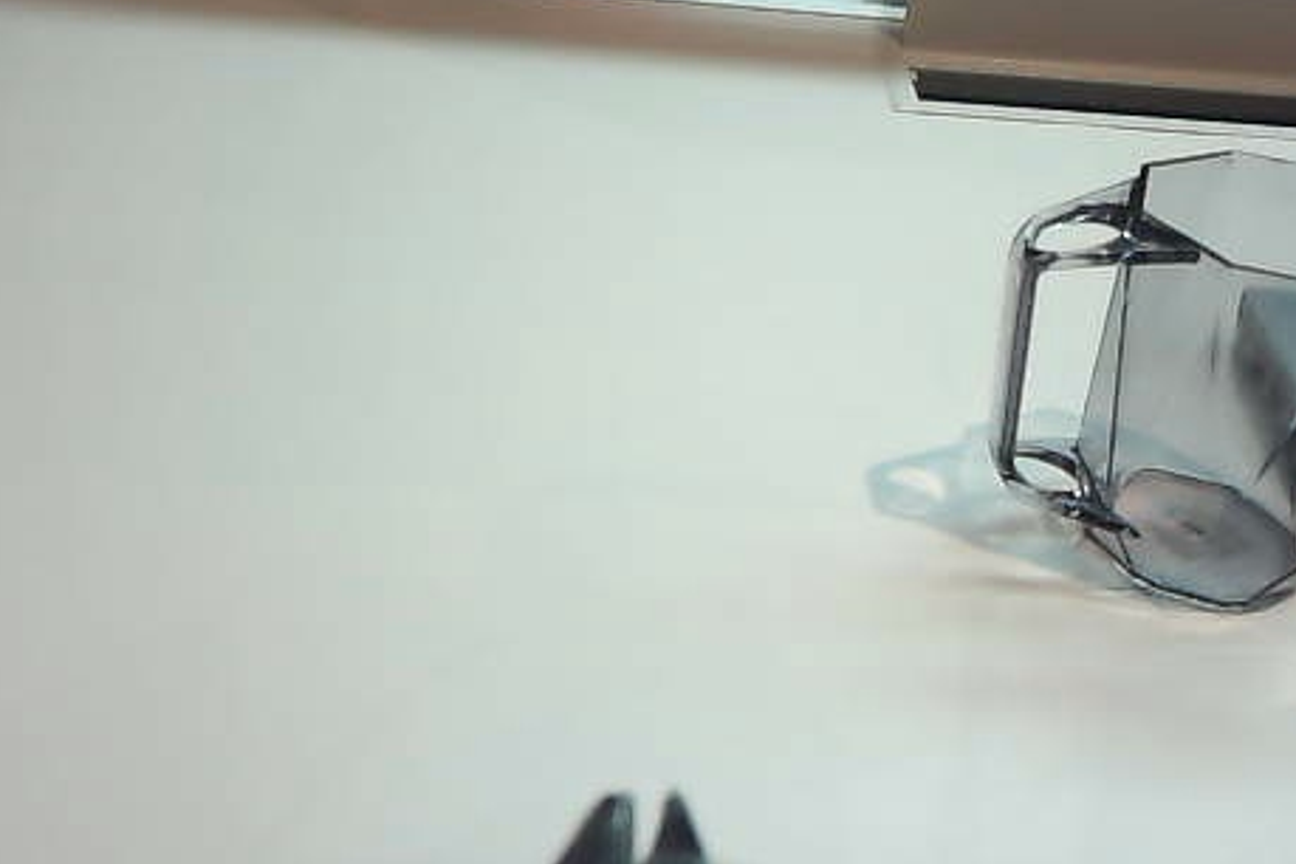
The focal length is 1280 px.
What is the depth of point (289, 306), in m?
0.435
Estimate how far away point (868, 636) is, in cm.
32.4
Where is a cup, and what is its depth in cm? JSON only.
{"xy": [1283, 297], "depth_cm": 28.9}
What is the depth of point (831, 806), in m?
0.279
